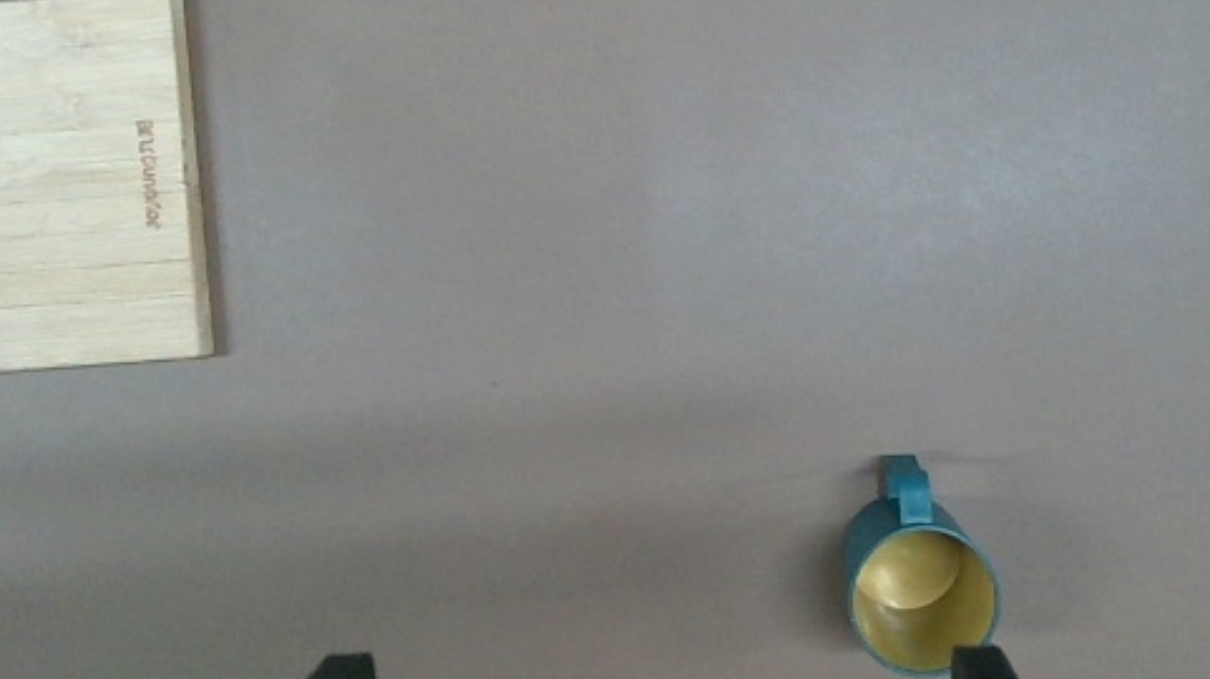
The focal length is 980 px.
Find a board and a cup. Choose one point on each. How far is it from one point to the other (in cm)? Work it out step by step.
Board: at (61, 192), depth ≈ 62.2 cm
Cup: at (921, 587), depth ≈ 60.4 cm
Gap across the image ≈ 60.4 cm
Depth gap = 62.2 − 60.4 = 1.8 cm
Total distance = √(gap across the image² + depth gap²) = √(60.4² + 1.8²) = 60.4 cm
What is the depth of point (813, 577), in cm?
61.3
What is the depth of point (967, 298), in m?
0.600
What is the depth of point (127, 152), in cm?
61.9
